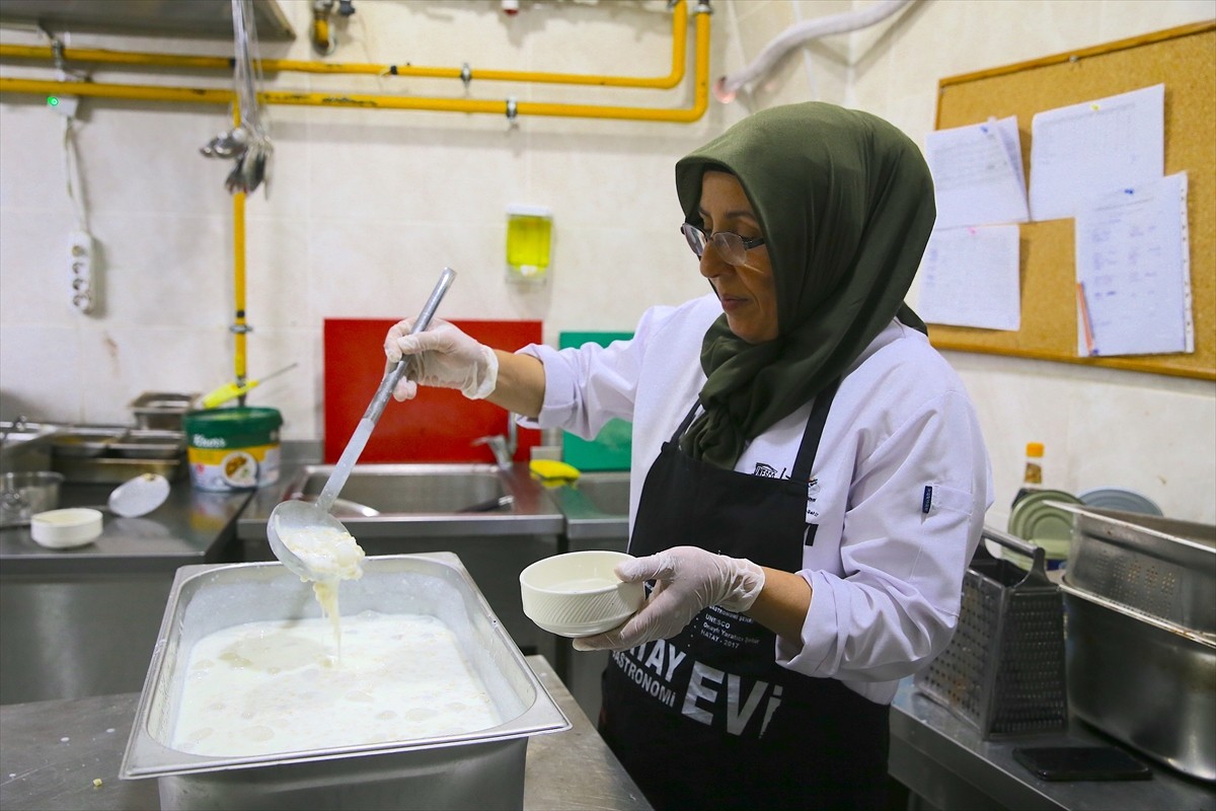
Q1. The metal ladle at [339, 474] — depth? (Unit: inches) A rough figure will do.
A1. About 59 inches.

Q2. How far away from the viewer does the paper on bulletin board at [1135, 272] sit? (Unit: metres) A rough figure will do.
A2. About 1.76 metres.

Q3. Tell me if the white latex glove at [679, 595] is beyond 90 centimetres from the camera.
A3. Yes.

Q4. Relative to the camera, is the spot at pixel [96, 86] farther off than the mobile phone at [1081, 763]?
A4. Yes.

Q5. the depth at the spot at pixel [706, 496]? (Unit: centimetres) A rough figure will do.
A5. About 145 centimetres.

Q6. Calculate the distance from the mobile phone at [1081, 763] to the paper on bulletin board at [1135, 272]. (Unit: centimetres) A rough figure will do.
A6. About 72 centimetres.

